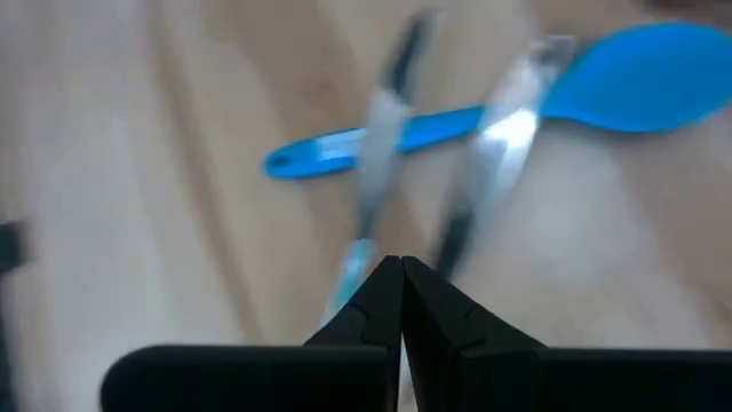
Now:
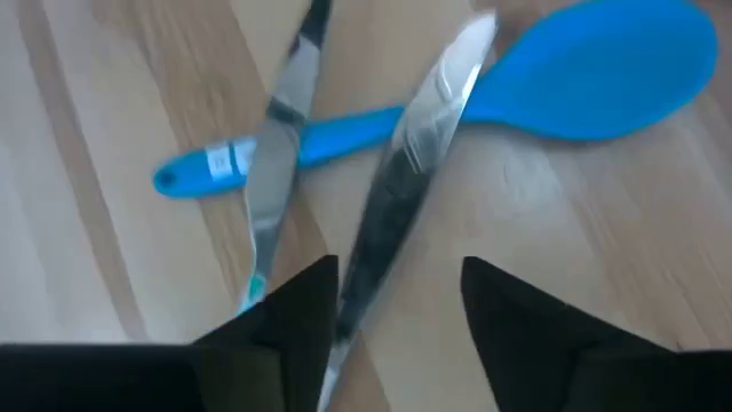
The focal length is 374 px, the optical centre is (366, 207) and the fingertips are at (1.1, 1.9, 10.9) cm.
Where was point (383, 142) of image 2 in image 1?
[466, 135]
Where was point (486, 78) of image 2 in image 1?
[560, 83]
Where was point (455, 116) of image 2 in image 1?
[535, 110]
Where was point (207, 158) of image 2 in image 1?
[314, 145]
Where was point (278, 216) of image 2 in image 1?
[381, 192]
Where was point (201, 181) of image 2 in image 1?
[310, 163]
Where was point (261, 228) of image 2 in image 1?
[365, 201]
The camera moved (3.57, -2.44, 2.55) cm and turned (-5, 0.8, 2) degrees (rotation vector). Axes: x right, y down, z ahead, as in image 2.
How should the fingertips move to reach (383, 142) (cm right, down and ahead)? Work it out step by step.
Match in image 1: (466, 135)
Lens distortion: small
With the camera's turn undone = (466, 135) rotated by (5, -0.8, -2) degrees = (459, 97)
Shift in x = 459 - 383 = 76 px
Pixels from centre = 459 - 366 = 93 px
Depth = (focal length * move right - pixels from centre * move ahead) / shift = (374 * 3.57 - 93 * 2.55) / 76 = (1335.18 - 237.15) / 76 = 1098.03 / 76 = 14.4 cm
Right of the camera = (x - centre x) * depth / focal length = (383 - 366) * 14.4 / 374 = 0.7 cm
Down from the camera = (y - centre y) * depth / focal length = (142 - 207) * 14.4 / 374 = -2.5 cm
Offset = (right, down, depth) - fingertips = (0.7, -2.5, 14.4) - (1.1, 1.9, 10.9) = (-0.4, -4.4, 3.5) cm
Between the fingers? no
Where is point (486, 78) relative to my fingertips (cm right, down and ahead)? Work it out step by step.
Match in image 1: (560, 83)
Lens distortion: small
With the camera's turn undone = (560, 83) rotated by (5, -0.8, -2) degrees = (555, 40)
Shift in x = 555 - 486 = 69 px
Pixels from centre = 555 - 366 = 189 px
Depth = (focal length * move right - pixels from centre * move ahead) / shift = (374 * 3.57 - 189 * 2.55) / 69 = (1335.18 - 481.95) / 69 = 853.23 / 69 = 12.4 cm
Right of the camera = (x - centre x) * depth / focal length = (486 - 366) * 12.4 / 374 = 4.0 cm
Down from the camera = (y - centre y) * depth / focal length = (78 - 207) * 12.4 / 374 = -4.3 cm
Offset = (right, down, depth) - fingertips = (4.0, -4.3, 12.4) - (1.1, 1.9, 10.9) = (2.9, -6.2, 1.5) cm
Between the fingers? no
